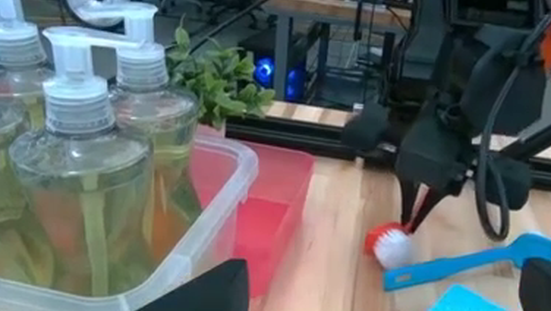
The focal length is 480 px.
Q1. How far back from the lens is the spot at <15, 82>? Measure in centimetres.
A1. That's 30.1 cm.

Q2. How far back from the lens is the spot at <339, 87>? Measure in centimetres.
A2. That's 282.1 cm.

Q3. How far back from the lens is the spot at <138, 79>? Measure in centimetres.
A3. That's 28.8 cm.

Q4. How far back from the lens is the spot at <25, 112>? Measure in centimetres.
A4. That's 28.6 cm.

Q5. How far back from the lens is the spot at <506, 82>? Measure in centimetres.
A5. That's 33.2 cm.

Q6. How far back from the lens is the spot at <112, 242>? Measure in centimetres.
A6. That's 25.4 cm.

